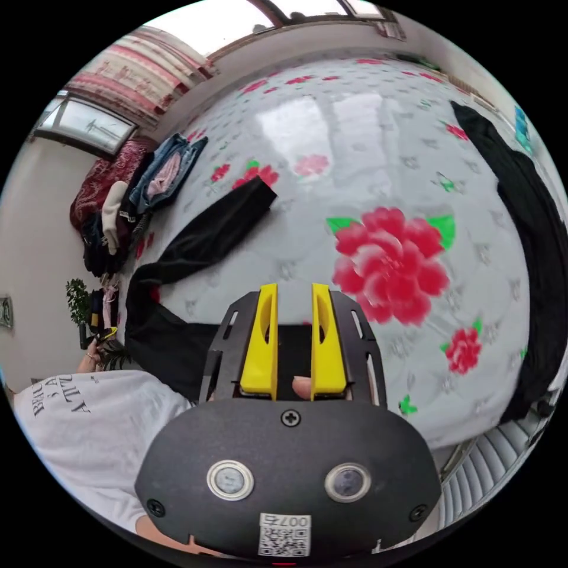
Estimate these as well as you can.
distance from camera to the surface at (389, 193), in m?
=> That's 0.247 m.
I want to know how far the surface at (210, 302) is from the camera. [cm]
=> Estimated at 38.1 cm.
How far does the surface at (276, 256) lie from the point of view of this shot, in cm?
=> About 32.3 cm.
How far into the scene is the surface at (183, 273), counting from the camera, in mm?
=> I'd say 429 mm.
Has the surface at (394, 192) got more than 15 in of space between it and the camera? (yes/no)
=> No
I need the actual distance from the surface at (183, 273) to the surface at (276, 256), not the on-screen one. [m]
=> I'd say 0.296 m.
